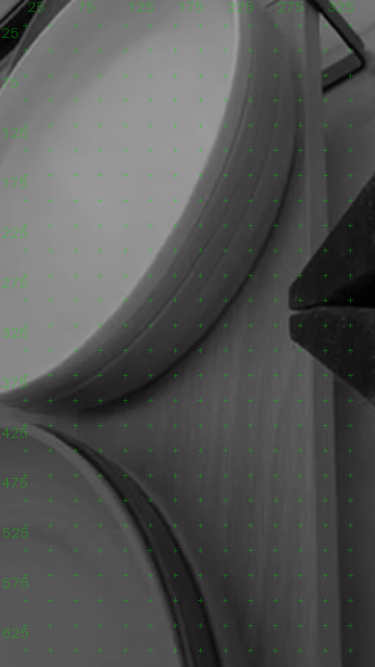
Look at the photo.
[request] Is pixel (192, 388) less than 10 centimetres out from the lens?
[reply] No.
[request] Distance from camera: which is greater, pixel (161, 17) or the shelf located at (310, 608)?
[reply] Pixel (161, 17).
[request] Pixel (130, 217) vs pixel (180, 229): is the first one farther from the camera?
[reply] Yes.
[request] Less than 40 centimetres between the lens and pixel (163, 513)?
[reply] Yes.
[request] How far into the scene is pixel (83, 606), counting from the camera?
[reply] Approx. 19.1 centimetres.
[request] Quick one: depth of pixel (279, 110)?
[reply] Approx. 21.6 centimetres.
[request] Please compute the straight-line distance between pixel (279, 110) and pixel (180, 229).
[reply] Approx. 5.7 centimetres.
